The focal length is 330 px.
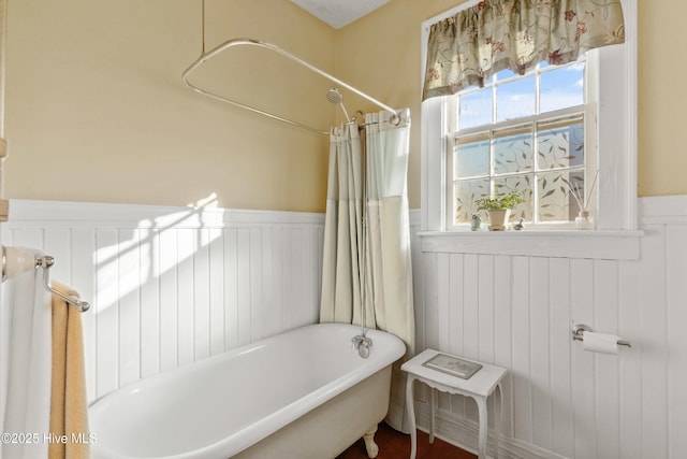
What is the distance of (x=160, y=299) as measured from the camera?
1.56m

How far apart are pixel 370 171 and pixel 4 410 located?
1.79 meters

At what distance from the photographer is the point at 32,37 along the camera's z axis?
1241mm

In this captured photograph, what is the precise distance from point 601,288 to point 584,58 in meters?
1.08

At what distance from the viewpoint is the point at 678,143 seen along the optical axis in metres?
1.29

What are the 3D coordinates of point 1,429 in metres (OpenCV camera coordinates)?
(-0.58, 0.34, 0.56)

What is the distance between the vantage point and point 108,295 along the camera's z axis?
139 cm

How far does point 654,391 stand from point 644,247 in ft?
1.91

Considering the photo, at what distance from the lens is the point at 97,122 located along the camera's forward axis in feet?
4.55

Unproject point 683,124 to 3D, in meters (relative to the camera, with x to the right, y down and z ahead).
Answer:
(1.32, -0.41, 1.29)

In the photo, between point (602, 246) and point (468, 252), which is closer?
point (602, 246)

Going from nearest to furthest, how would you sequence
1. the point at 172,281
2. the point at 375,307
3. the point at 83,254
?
the point at 83,254
the point at 172,281
the point at 375,307

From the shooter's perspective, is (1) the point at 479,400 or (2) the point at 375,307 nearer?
(1) the point at 479,400

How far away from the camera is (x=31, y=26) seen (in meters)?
1.24

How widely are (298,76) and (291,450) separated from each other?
2.10m

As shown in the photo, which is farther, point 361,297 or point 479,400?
point 361,297

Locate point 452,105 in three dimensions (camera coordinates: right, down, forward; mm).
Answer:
(664, -752, 2014)

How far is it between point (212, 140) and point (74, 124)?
574mm

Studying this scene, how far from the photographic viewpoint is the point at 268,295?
200 centimetres

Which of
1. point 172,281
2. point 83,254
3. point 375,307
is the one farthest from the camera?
point 375,307

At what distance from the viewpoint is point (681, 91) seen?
50.8 inches

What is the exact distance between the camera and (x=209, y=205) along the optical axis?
174 centimetres

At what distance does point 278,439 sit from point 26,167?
53.6 inches
